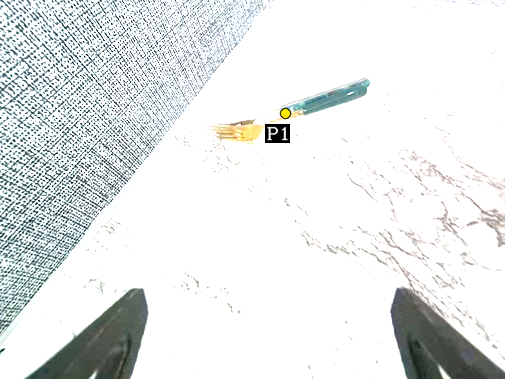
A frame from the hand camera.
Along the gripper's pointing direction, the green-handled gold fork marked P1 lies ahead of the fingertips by 226mm.
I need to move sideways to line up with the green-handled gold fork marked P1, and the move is 28mm to the right.
